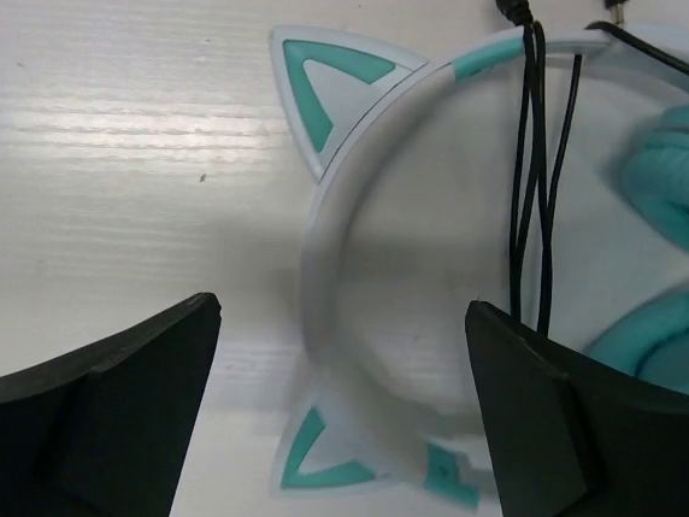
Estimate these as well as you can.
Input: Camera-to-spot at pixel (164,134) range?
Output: 6.9 in
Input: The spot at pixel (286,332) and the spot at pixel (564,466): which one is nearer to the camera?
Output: the spot at pixel (564,466)
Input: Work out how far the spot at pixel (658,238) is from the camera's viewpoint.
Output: 7.6 in
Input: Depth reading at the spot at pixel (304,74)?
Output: 6.8 in
